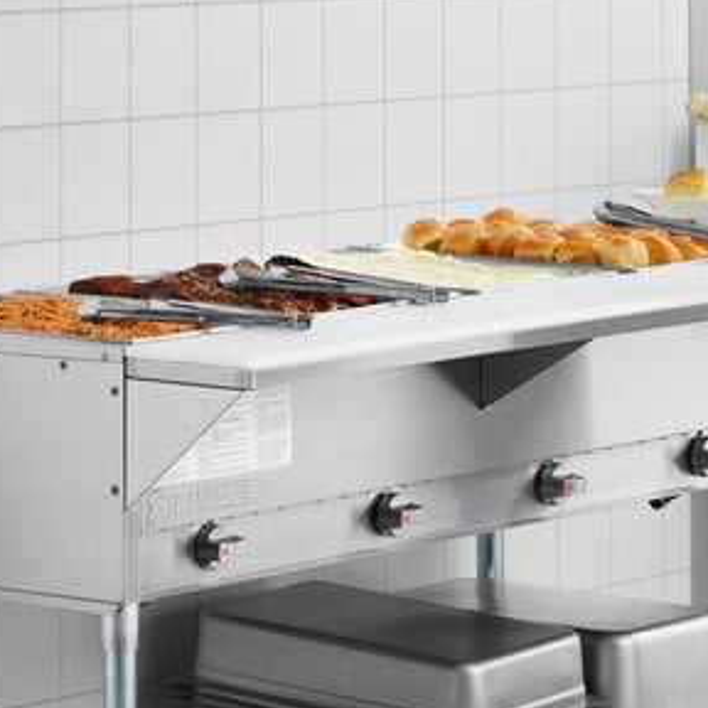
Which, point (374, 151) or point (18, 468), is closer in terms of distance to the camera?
point (18, 468)

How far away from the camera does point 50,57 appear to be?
6.75 metres

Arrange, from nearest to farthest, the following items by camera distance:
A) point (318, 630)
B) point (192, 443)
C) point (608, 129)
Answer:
point (192, 443) → point (318, 630) → point (608, 129)

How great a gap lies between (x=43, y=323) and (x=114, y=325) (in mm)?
90

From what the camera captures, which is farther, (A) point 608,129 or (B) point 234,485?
(A) point 608,129

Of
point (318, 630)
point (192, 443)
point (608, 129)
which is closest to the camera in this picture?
point (192, 443)

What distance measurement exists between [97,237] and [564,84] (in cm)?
134

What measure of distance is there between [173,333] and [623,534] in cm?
243

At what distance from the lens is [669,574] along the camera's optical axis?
27.8ft

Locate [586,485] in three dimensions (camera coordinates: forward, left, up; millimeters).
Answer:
(6724, -326, -185)

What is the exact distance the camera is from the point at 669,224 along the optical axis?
7.17 metres

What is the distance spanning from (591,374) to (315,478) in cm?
67

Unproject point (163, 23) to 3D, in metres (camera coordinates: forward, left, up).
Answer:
(6.97, 0.28, 0.48)

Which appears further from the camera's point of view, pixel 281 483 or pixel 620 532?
pixel 620 532

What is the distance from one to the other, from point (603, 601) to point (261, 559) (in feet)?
4.64

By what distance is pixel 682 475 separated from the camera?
22.9 ft

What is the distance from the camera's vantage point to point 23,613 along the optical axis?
6.82 metres

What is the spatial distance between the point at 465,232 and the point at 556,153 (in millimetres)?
967

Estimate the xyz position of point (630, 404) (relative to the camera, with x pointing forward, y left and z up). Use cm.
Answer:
(680, -39, -7)

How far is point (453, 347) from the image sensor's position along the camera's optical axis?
6.07 metres

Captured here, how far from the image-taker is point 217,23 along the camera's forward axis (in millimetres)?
7101

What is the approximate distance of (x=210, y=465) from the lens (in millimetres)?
5960

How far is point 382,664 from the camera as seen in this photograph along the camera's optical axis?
672cm
